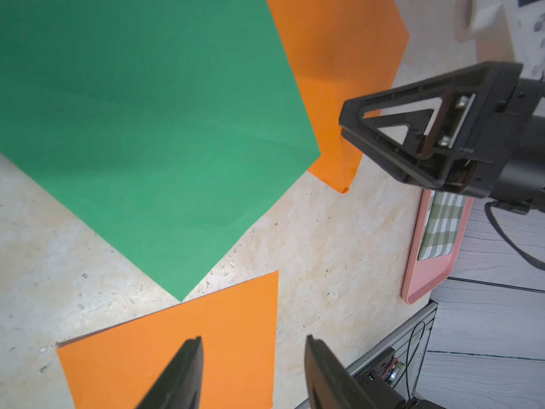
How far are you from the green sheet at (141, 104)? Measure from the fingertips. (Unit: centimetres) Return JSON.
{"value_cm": 14.0}
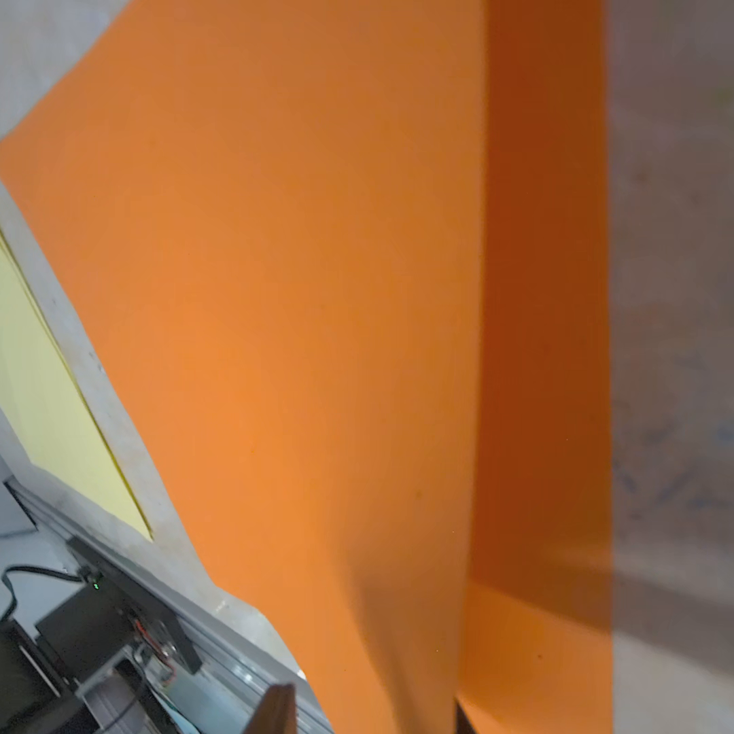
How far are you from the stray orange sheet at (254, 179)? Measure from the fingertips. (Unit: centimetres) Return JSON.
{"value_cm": 9.4}
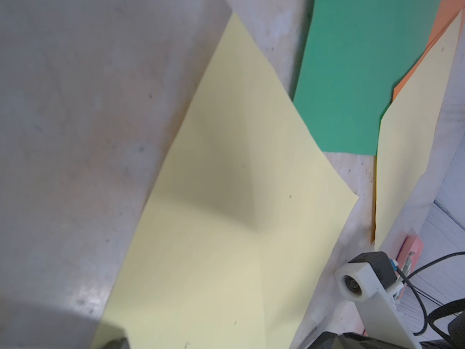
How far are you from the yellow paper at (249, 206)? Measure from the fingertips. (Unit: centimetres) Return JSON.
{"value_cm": 5.6}
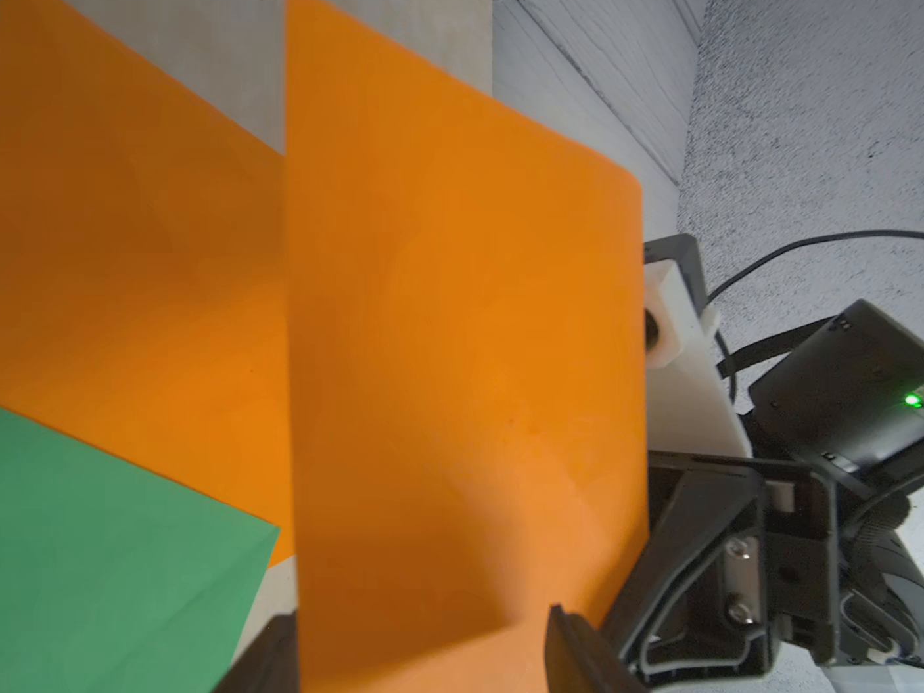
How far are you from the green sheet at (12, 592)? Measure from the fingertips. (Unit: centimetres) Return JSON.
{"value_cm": 11.6}
